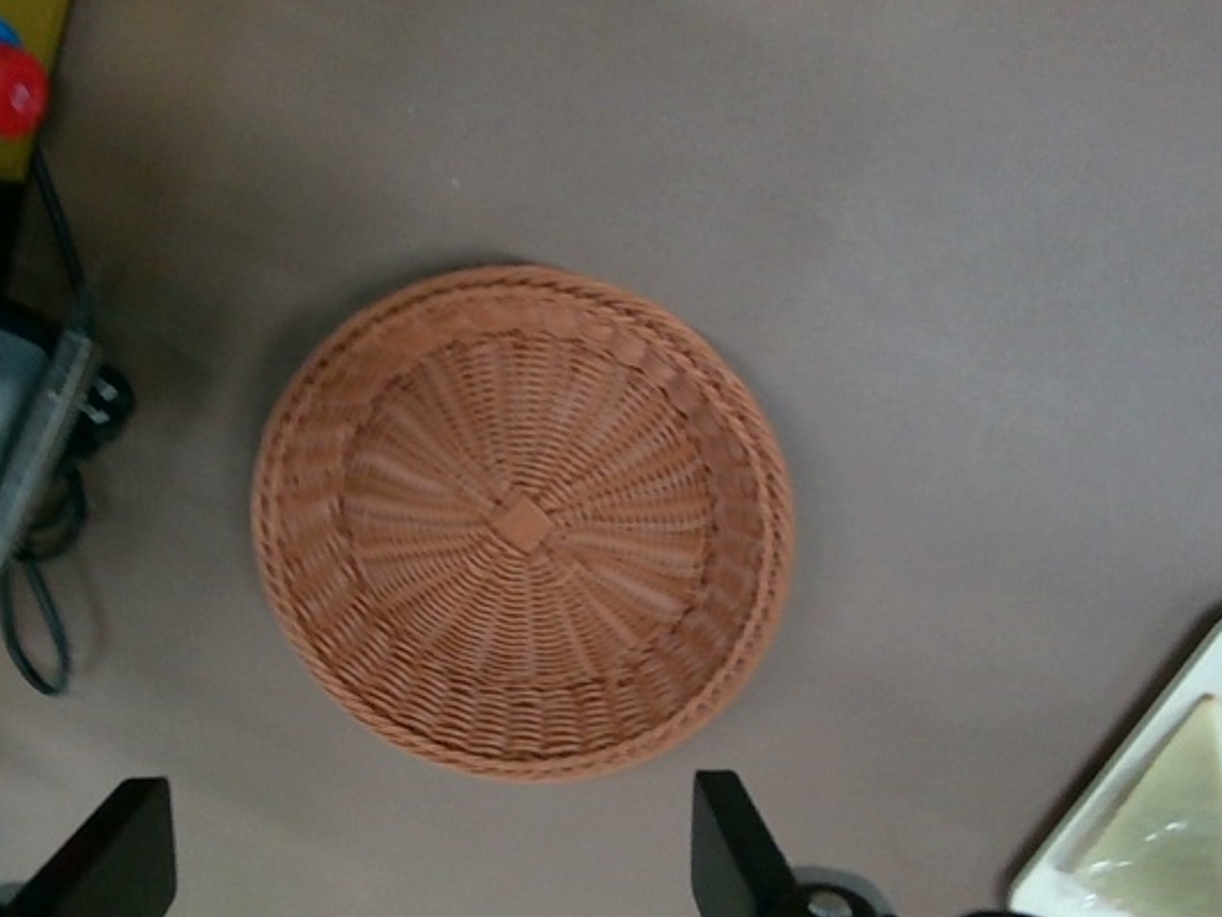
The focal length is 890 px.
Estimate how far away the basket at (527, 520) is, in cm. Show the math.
Actual span ≈ 28.9 cm
Edge pixels: (253, 524), (791, 524)
Apparent span = 791 − 253 = 538 px
Distance = focal length × actual span / apparent span = 890 × 28.9 / 538 = 47.8 cm
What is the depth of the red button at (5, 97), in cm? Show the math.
Actual span ≈ 4.1 cm
Edge pixels: (5, 44), (5, 136)
Apparent span = 136 − 44 = 92 px
Distance = focal length × actual span / apparent span = 890 × 4.1 / 92 = 39.7 cm
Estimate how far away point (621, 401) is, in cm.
49.3
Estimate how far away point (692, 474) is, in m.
0.50
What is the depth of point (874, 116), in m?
0.45
